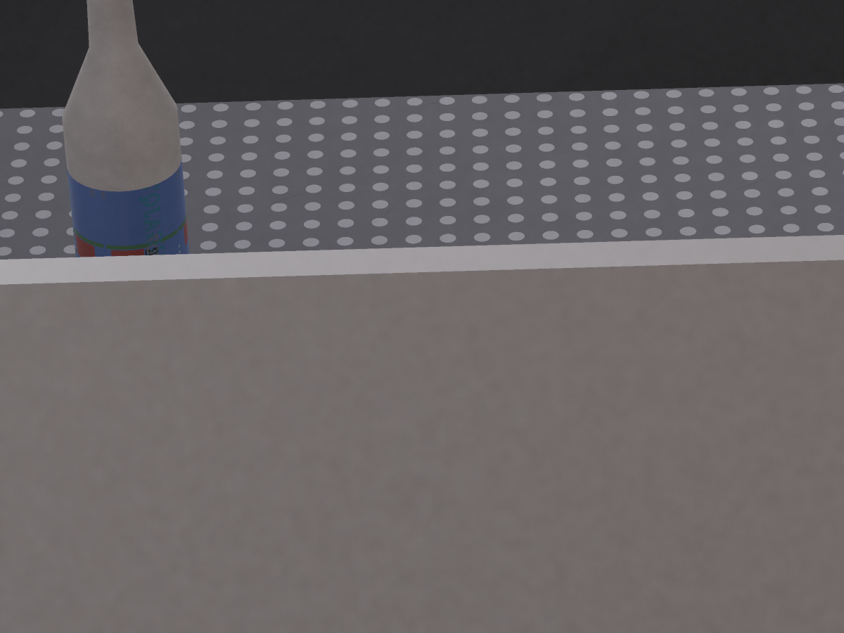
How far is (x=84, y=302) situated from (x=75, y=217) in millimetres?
915

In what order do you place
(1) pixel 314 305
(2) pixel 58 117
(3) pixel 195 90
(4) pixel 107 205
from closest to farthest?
(1) pixel 314 305 → (4) pixel 107 205 → (2) pixel 58 117 → (3) pixel 195 90

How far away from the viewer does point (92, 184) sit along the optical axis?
2.541 meters

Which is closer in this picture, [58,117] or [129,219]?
[129,219]

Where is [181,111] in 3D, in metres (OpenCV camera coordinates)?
(-0.181, -0.154, 2.923)

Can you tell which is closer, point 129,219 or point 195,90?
point 129,219

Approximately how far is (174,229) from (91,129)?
97 millimetres

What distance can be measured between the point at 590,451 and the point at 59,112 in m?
1.288

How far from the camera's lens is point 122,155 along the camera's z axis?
2.524 m

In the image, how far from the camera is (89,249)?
2.574 m

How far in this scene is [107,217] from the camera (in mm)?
2551

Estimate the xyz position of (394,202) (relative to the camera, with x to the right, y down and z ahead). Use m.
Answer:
(-0.020, -0.082, 2.802)

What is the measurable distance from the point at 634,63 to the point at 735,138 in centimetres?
149.3

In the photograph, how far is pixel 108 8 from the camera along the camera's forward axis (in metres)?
2.491

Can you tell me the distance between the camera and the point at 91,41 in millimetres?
2511

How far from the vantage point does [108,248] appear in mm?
2565

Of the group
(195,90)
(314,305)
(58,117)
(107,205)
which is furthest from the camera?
(195,90)

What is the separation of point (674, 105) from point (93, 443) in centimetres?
126.3

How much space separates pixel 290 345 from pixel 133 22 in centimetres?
86.6

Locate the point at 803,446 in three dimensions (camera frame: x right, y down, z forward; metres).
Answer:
(0.167, 0.057, 1.704)

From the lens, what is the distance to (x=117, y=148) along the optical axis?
8.271 feet

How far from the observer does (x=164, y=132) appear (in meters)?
2.532
